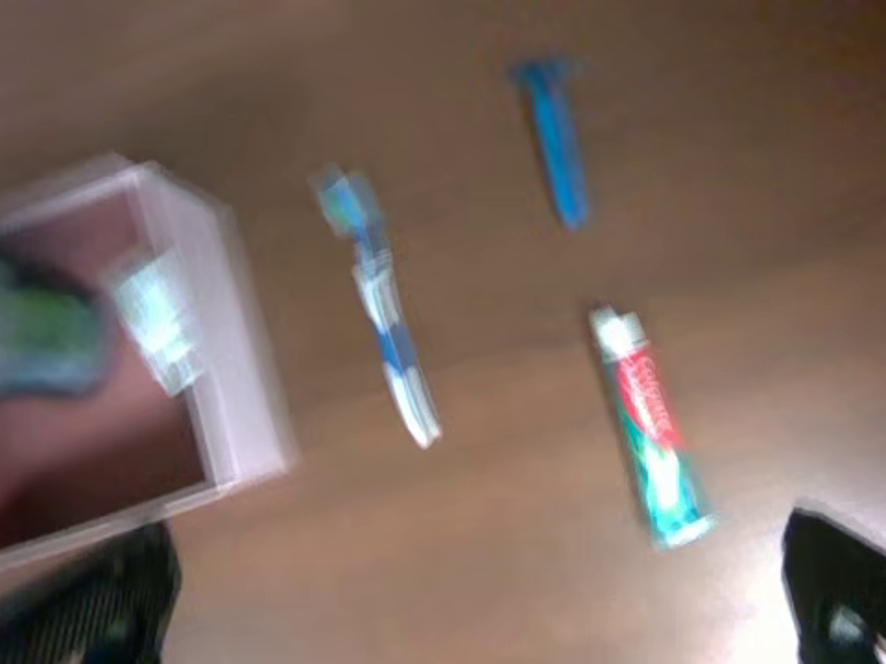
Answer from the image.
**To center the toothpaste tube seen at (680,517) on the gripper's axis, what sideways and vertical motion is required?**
right: 13.7 centimetres, then down: 19.6 centimetres

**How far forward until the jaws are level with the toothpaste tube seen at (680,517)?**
22.6 centimetres

